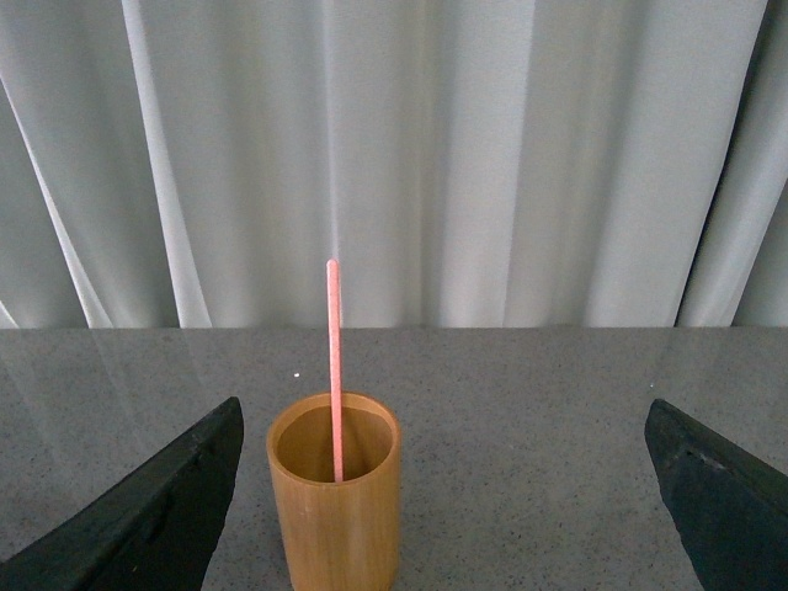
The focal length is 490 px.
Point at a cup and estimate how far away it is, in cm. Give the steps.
Location: (340, 526)
Edge pixels: (275, 491), (399, 491)
Apparent size = 399 − 275 = 124 px
True size ≈ 7.4 cm
Distance = focal length × true size ÷ apparent size = 490 × 7.4 ÷ 124 = 29.2 cm
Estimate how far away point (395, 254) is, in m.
0.594
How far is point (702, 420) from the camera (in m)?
0.493
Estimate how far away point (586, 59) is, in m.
0.490
